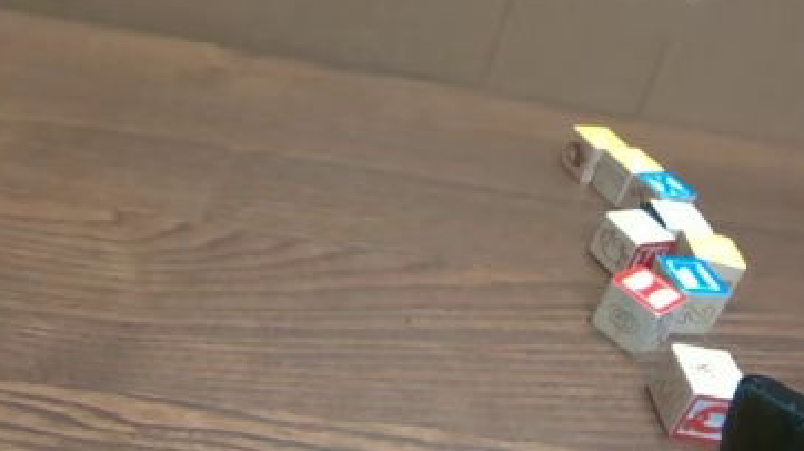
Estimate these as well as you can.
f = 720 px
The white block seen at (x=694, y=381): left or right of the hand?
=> right
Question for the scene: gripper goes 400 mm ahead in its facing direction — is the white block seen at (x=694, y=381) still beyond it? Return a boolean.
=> False
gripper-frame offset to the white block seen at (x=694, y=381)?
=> Right: 160 mm, down: 155 mm and forward: 171 mm
